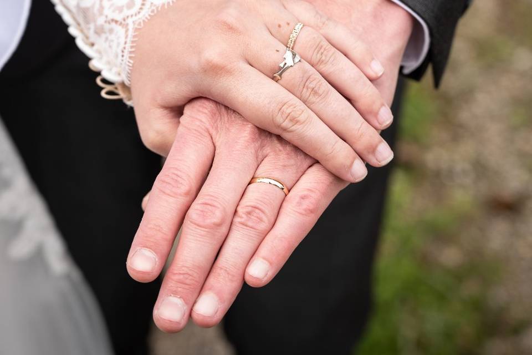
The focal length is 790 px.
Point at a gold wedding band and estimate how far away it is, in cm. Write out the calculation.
Position in the image: (270, 182)
Edge pixels: (251, 178), (287, 189)
Span in pixels = √((287 − 251)² + (189 − 178)²) = 38 px
True span ≈ 2.1 cm
Depth = focal length × true span ÷ span in pixels = 790 × 2.1 ÷ 38 = 43.7 cm
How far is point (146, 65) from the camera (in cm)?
45.1
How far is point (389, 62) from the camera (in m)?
0.468
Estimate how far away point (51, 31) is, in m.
0.550
